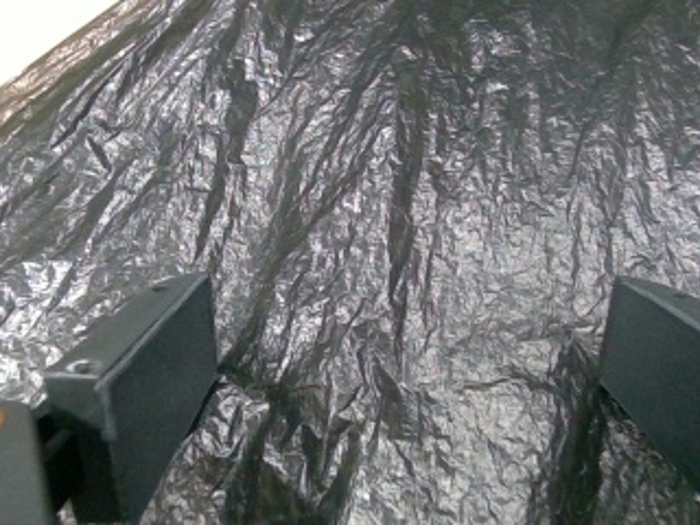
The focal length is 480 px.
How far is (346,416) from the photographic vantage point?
11.0 centimetres

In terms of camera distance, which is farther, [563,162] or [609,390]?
[563,162]

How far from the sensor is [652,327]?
0.255ft

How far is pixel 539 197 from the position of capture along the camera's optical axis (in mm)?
138

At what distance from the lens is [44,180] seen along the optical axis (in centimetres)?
14.2

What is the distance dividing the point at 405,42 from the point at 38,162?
0.128 m

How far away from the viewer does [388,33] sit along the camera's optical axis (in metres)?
0.174

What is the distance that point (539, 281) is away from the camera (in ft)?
0.415

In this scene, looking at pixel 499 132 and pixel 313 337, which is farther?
pixel 499 132

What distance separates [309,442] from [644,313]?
73 millimetres

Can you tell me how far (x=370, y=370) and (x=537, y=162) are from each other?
3.24 inches

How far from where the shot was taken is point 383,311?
4.80 inches

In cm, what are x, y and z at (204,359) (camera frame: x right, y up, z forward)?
(-2.6, -1.8, 8.6)

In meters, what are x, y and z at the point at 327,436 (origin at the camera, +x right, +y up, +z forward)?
(-0.005, -0.039, 0.108)

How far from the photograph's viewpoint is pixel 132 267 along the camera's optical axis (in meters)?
0.129

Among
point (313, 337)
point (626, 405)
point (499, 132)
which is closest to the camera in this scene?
point (626, 405)

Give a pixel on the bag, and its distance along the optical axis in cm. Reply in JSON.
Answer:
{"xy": [423, 165], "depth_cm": 14.4}

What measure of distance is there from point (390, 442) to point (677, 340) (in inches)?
2.42
